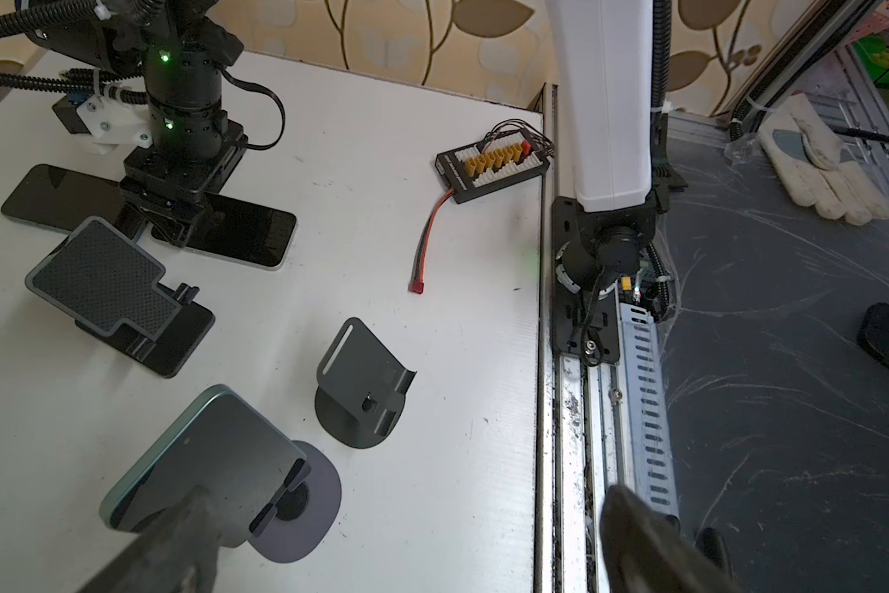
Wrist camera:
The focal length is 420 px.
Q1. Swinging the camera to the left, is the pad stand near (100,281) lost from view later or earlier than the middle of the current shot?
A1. Later

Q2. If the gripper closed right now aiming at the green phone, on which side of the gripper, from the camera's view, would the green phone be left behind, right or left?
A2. Left

